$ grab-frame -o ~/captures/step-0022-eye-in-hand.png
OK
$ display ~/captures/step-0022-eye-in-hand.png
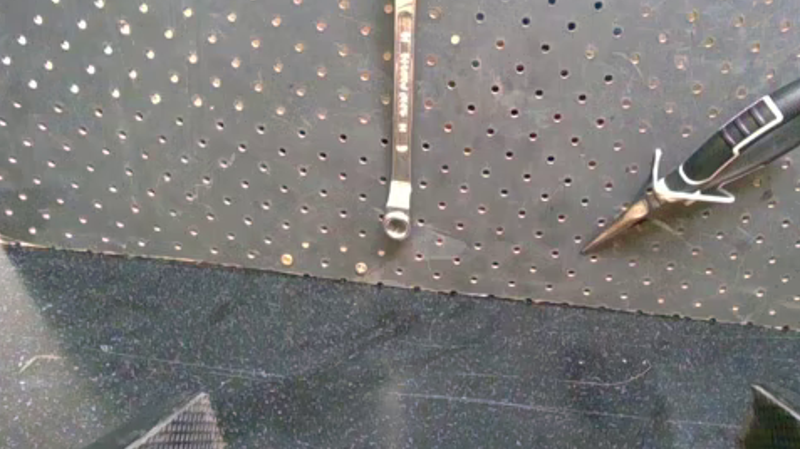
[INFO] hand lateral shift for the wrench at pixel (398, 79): 0.056 m to the left
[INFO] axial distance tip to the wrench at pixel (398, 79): 0.245 m
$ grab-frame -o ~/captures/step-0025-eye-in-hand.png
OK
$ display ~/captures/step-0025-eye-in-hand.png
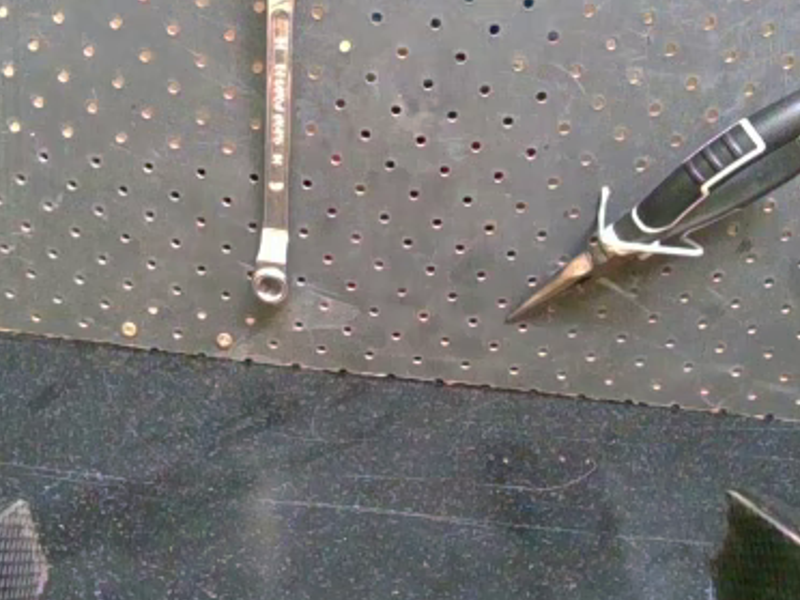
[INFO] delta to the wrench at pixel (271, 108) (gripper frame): 0.056 m to the left, 0.003 m up, 0.245 m forward
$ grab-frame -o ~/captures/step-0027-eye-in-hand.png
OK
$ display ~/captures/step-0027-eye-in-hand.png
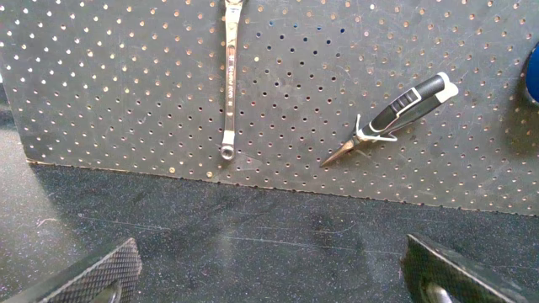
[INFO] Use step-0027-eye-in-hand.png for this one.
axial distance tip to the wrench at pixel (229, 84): 0.245 m
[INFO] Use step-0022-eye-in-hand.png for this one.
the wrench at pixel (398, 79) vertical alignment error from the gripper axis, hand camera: 0.008 m up
